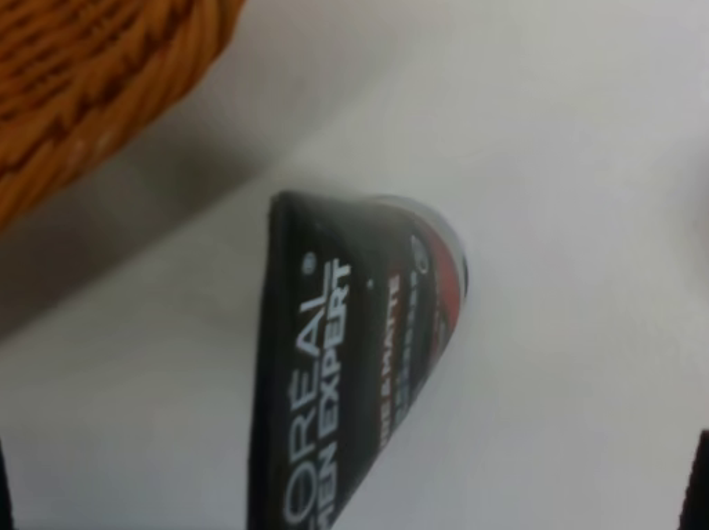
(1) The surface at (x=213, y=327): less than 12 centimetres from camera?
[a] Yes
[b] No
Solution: [b]
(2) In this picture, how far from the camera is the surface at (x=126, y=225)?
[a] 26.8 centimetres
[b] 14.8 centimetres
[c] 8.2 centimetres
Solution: [a]
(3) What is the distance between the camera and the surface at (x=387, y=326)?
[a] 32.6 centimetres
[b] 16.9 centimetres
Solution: [b]
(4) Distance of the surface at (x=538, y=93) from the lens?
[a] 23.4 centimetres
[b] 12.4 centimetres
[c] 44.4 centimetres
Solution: [a]
